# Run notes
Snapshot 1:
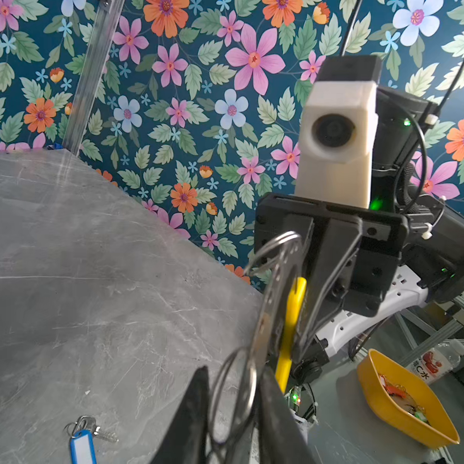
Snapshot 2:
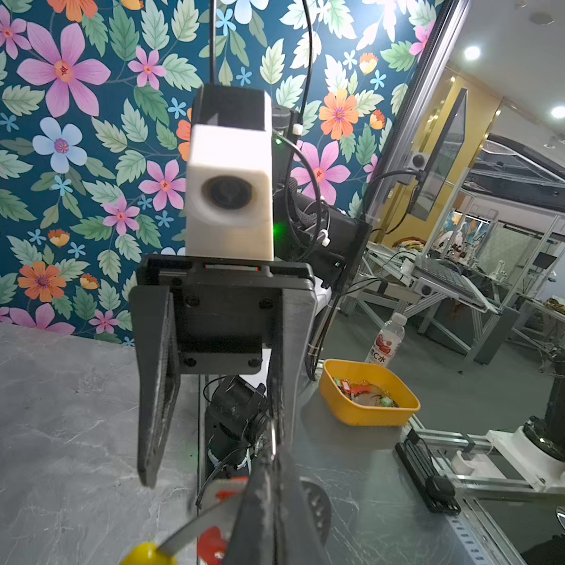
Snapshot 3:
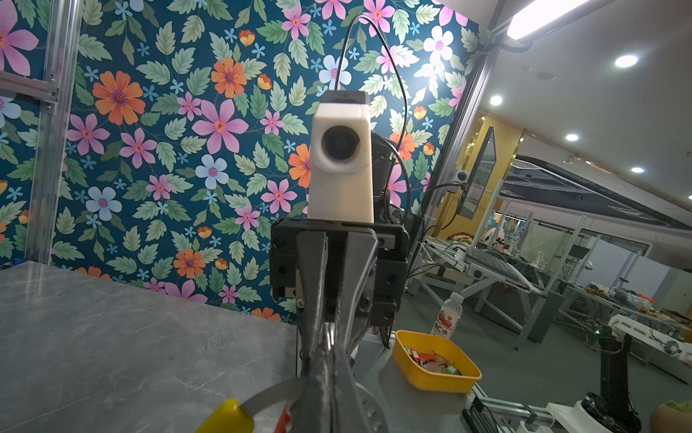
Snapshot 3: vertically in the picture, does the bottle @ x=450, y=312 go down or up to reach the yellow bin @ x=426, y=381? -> down
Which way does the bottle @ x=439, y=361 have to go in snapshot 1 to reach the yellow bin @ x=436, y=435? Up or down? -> down
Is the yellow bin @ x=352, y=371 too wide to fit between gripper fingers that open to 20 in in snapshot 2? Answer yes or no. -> no
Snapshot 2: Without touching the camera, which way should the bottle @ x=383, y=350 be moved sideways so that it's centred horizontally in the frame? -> left
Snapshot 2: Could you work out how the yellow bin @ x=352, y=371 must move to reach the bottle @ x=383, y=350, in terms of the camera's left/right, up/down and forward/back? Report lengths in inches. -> right: 4.3, up: 1.6, forward: 2.7
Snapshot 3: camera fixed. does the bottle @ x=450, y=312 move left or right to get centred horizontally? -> left
